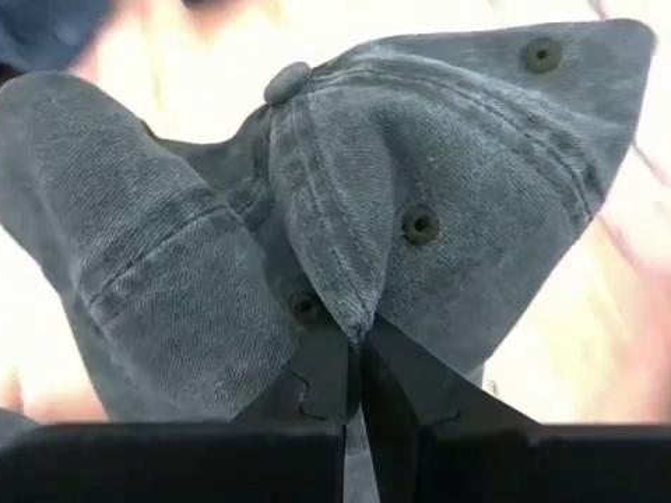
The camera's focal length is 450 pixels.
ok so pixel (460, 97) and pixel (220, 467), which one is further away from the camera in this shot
Pixel (460, 97)
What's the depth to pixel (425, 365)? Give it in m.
0.076 m
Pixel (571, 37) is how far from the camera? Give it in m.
0.118 m
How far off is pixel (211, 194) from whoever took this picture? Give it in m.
0.103 m
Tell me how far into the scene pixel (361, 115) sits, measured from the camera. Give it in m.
0.103 m
